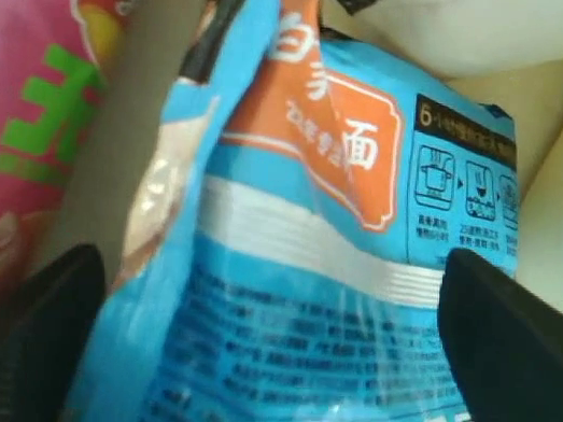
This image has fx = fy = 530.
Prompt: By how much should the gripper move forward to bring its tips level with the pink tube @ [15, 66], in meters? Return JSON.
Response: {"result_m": 0.011}

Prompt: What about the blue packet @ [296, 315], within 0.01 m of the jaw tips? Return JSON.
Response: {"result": false}

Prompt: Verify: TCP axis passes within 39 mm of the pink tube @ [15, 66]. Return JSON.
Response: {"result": false}

